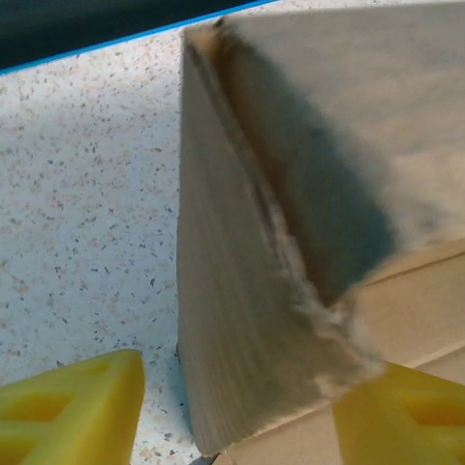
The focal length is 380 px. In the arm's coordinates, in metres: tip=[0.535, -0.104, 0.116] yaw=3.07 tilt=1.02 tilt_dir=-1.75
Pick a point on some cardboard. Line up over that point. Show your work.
Cardboard: at (360, 160)
Going straight down, the gripper lands at: (235, 370)
Gap right in the picture ~ 0.000 m
Gap up in the picture ~ 0.007 m
Picture right, in the arm's axes = (cos(yaw), sin(yaw)) = (cos(3.07), sin(3.07)) = (-0.997, 0.072)
Picture up, in the arm's axes = (-sin(yaw), cos(yaw)) = (-0.072, -0.997)
Move = gap right * picture right + gap up * picture up = 0.000 * (-0.997, 0.072) + 0.007 * (-0.072, -0.997) = (-0.001, -0.007) m
Target = tip + move = (0.535, -0.104) + (-0.001, -0.007) = (0.534, -0.111) m
Length of the move = sqrt((-0.001)**2 + (-0.007)**2) = 0.007 m
Lined up to begin with (within 0.02 m)? 0.007 < 0.02, so yes
